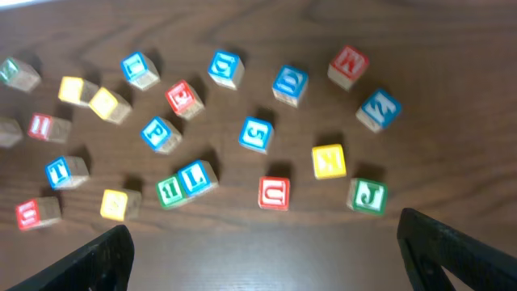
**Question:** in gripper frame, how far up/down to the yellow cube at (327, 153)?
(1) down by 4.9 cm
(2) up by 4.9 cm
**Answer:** 1

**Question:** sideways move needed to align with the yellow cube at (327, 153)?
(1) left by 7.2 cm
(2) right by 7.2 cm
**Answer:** 2

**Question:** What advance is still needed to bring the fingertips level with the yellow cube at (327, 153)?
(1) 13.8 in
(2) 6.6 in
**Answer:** 2

